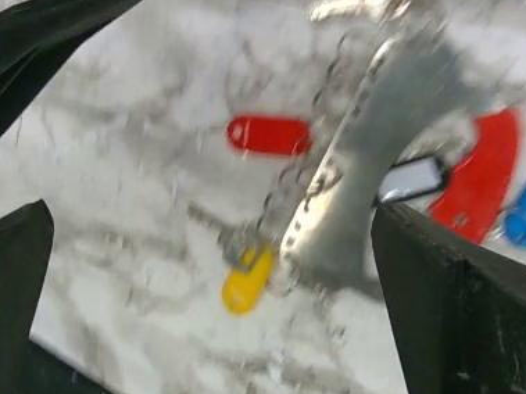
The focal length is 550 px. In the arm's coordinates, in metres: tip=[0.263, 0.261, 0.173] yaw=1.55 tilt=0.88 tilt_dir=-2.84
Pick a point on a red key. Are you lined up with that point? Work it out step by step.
Red key: pixel (265, 135)
Where the gripper would land if it went straight down: (322, 160)
Error right in the picture ≈ -0.032 m
Error up in the picture ≈ 0.013 m
Picture right, in the arm's axes = (cos(yaw), sin(yaw)) = (cos(1.55), sin(1.55)) = (0.021, 1.000)
Picture up, in the arm's axes = (-sin(yaw), cos(yaw)) = (-1.000, 0.021)
Move = error right × picture right + error up × picture up = -0.032 × (0.021, 1.000) + 0.013 × (-1.000, 0.021) = (-0.014, -0.032) m
Goal = tip + move = (0.263, 0.261) + (-0.014, -0.032) = (0.249, 0.229) m
Distance to move = √((-0.014)² + (-0.032)²) = 0.035 m
Lined up (within 0.02 m)? 0.035 ≥ 0.02, so no
